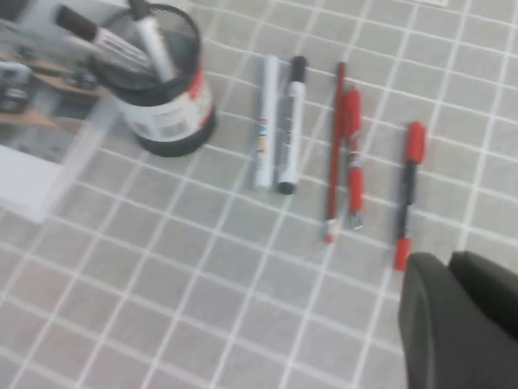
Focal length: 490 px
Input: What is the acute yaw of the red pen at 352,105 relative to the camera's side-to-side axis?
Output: 86 degrees
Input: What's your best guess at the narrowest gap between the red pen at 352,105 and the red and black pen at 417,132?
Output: 28 mm
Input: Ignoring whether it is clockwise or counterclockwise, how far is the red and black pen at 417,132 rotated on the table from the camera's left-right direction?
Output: 77 degrees
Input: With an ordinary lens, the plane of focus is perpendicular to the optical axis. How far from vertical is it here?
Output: 64 degrees
